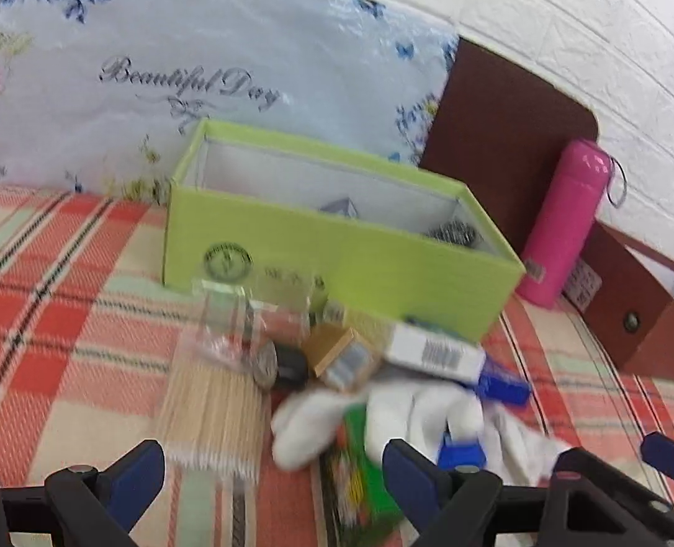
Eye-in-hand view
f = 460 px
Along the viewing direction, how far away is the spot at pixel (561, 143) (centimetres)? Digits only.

47.9

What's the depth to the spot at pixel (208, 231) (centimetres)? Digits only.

31.0

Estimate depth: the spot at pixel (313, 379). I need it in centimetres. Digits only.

25.4

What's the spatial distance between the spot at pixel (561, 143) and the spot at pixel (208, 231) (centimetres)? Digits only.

41.0

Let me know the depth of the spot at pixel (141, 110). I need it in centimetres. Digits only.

40.4

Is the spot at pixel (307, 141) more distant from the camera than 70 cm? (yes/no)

No.

